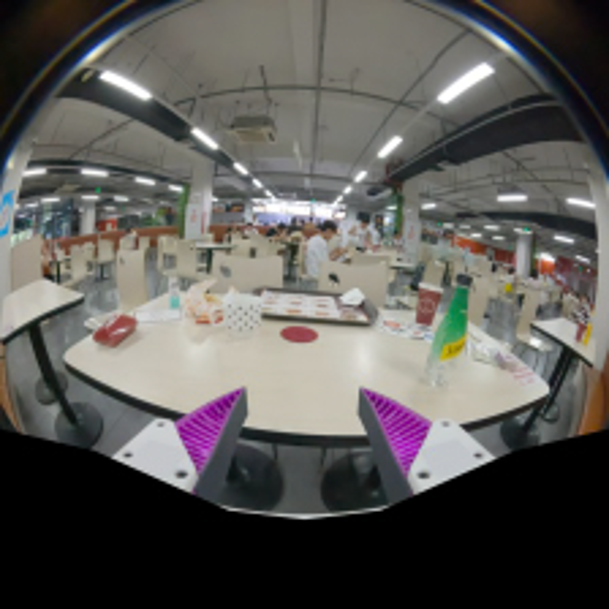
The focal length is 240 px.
Q1. How far into the scene is the point at <259, 164>, counting from the camera? Report lengths in millimetres. Number only.
A1. 6186

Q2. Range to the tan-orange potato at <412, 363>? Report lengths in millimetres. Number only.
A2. not in frame

Q3. What is the depth value of the small red disc? Report lengths in millimetres. Number only.
A3. 552

Q4. Give the pixel coordinates of the tall green bottle.
A4. <452, 327>

Q5. Estimate how far from the lens the point at <216, 395> is. Report lengths in millimetres. Number only.
A5. 315

Q6. Which is nearer in depth, the person at <316, 254> or the point at <433, 343>?
A6. point at <433, 343>

